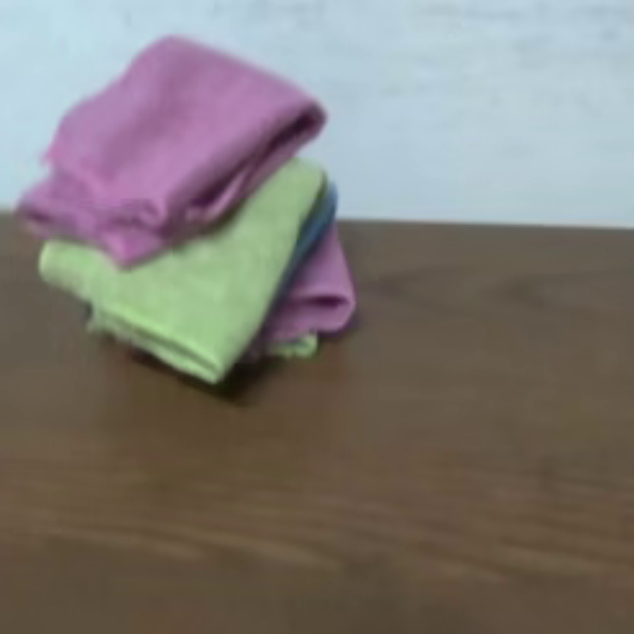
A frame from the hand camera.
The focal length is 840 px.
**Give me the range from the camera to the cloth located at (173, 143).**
0.448 m

